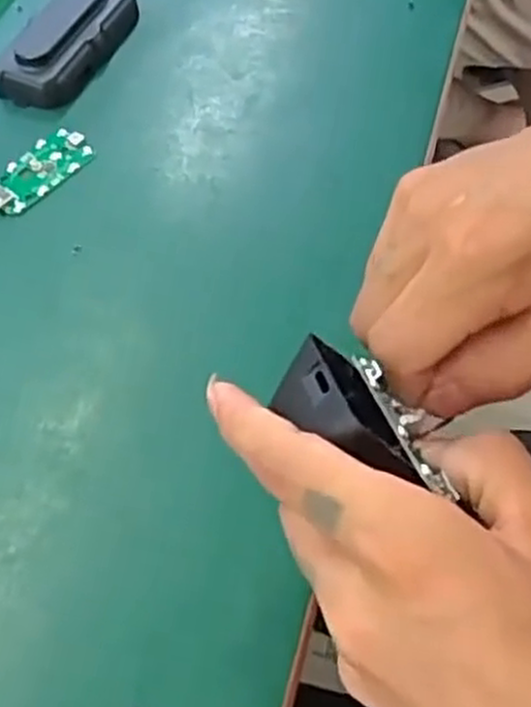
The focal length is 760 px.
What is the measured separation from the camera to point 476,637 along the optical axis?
0.199m

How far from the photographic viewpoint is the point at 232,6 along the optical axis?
0.480m

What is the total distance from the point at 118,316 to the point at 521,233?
0.218m

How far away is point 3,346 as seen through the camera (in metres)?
0.376

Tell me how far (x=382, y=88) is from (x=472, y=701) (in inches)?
13.46

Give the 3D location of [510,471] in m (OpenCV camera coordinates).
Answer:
(0.070, 0.031, 0.232)

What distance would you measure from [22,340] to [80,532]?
96 mm

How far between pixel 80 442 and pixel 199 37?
0.270m

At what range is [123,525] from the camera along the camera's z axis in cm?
34.5

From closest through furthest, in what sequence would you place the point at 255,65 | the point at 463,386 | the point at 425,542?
the point at 425,542
the point at 463,386
the point at 255,65

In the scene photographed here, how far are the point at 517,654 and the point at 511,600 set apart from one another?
0.011m

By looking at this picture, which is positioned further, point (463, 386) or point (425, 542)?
point (463, 386)

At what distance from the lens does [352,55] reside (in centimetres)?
45.4

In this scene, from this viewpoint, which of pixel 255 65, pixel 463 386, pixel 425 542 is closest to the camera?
pixel 425 542

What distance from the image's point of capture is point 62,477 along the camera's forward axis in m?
0.346

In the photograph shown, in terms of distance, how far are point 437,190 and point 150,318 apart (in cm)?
18.3

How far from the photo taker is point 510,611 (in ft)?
0.657

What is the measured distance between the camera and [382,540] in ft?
0.676

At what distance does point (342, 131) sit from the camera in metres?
0.438

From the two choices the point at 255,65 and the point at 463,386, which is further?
the point at 255,65

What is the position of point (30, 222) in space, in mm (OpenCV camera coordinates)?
(-126, -71, 401)

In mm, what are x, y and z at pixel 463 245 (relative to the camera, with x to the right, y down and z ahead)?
(57, -32, 221)
